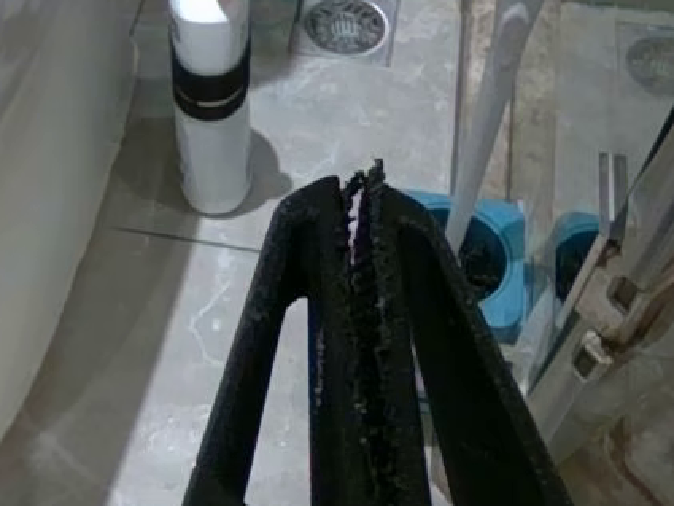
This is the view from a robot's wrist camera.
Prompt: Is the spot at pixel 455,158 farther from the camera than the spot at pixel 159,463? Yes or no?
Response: yes

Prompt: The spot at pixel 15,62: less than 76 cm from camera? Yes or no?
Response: yes

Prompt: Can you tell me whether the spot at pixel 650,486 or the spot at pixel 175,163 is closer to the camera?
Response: spot at pixel 650,486

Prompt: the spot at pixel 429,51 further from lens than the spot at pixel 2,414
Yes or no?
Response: yes

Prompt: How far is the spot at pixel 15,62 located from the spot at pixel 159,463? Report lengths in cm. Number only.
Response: 31.0

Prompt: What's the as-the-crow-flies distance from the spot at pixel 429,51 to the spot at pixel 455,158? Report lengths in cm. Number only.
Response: 12.1

